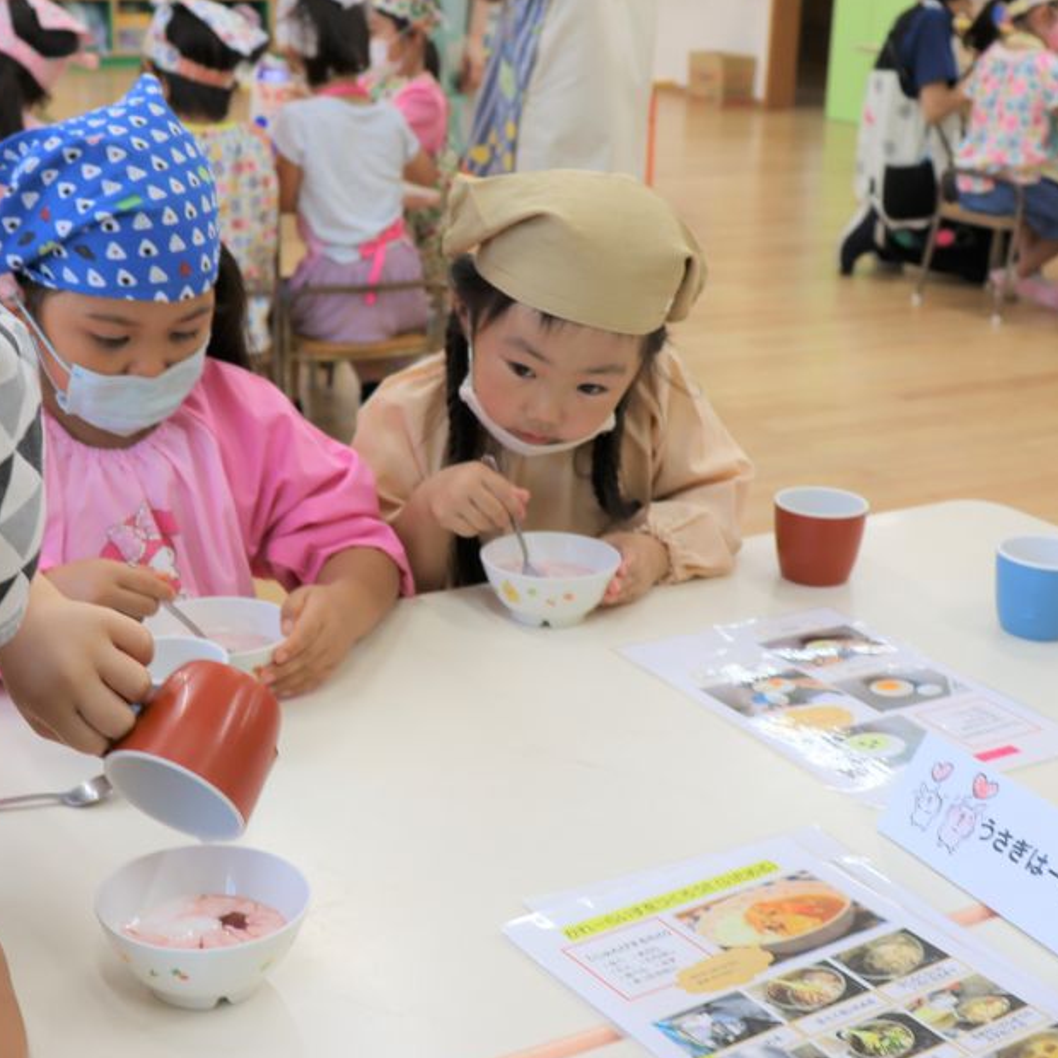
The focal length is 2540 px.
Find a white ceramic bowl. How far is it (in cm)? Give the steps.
Position in the image: (198, 881)
Edges: (104, 930), (306, 908)
Size in the image = √((306 − 104)² + (930 − 908)²) = 203 px
Physical size ≈ 11.8 cm
Depth = focal length × physical size ÷ size in the image = 2540 × 11.8 ÷ 203 = 147.6 cm
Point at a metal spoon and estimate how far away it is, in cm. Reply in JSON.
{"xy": [16, 802], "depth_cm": 163.7}
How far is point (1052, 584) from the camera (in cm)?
193.8
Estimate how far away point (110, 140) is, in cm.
189.7
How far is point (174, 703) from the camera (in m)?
1.467
